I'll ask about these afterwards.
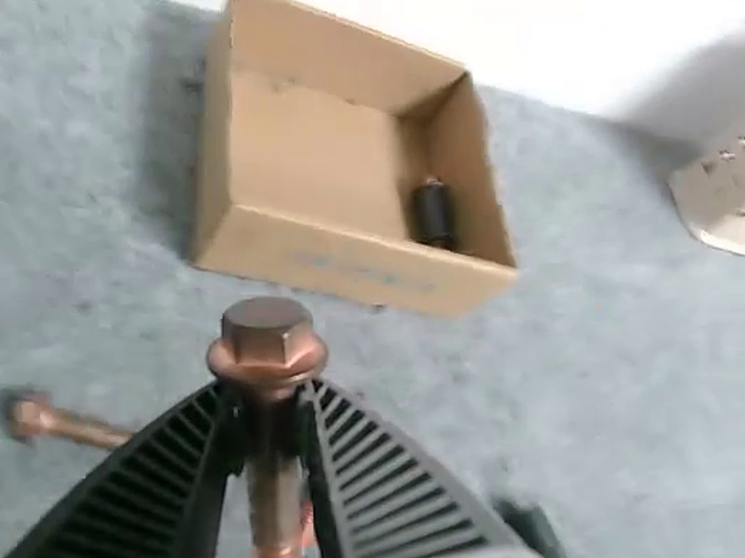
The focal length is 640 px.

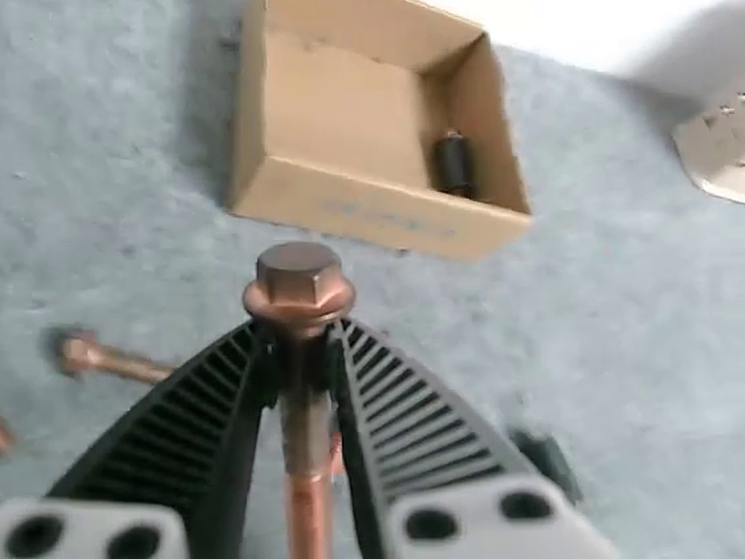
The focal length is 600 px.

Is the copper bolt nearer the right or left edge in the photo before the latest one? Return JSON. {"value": "left"}
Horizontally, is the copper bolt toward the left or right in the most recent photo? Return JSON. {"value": "left"}
